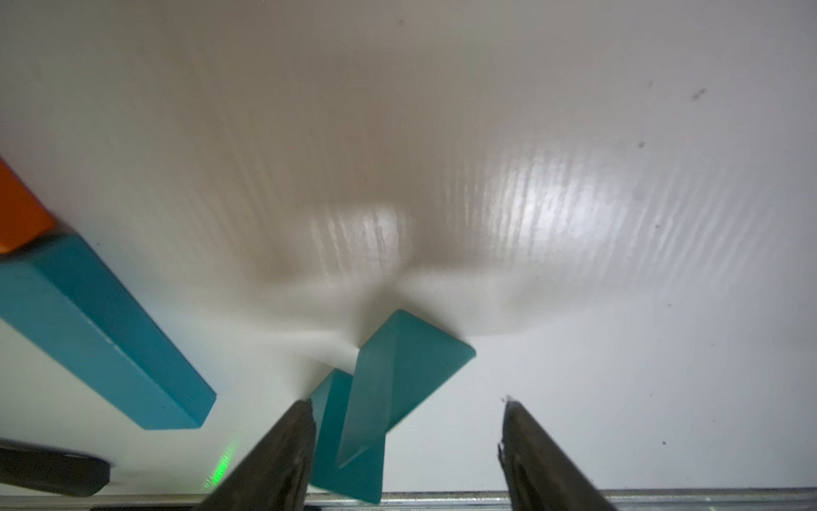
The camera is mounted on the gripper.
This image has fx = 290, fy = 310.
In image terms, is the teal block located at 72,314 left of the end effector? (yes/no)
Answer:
Yes
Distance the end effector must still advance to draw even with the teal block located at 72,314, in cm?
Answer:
1.0 cm
